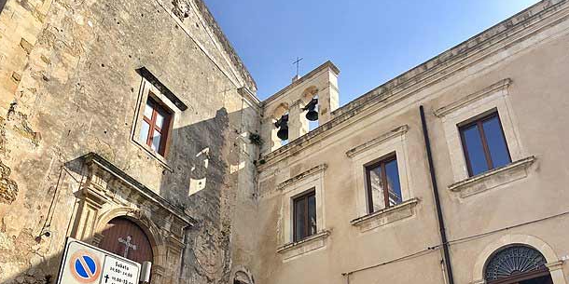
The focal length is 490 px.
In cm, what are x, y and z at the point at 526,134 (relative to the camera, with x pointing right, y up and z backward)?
(404, 12, -823)

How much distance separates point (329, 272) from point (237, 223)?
8.91ft

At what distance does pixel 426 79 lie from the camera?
1018 cm

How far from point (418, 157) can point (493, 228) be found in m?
2.09

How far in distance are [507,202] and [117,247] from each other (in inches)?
255

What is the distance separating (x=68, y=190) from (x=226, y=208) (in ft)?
13.8

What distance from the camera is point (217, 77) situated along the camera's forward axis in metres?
12.8

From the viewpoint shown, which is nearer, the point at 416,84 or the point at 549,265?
the point at 549,265

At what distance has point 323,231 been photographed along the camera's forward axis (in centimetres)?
1022

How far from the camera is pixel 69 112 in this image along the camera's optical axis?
8235mm

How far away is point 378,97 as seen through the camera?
10822 millimetres

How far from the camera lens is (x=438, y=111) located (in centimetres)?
962

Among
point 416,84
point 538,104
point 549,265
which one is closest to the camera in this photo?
point 549,265

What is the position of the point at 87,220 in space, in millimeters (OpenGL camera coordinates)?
(-3132, -1244, -7834)

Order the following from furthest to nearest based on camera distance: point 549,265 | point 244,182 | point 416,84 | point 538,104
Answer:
1. point 244,182
2. point 416,84
3. point 538,104
4. point 549,265

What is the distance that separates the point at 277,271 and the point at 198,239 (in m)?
1.86

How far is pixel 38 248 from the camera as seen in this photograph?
708 centimetres

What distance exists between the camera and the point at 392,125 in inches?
409

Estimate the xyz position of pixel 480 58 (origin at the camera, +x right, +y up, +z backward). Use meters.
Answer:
(3.79, 1.62, -9.53)

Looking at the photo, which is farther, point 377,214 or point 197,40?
point 197,40

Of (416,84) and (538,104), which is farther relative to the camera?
(416,84)

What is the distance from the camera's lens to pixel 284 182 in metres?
11.8

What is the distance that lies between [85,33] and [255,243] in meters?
5.85
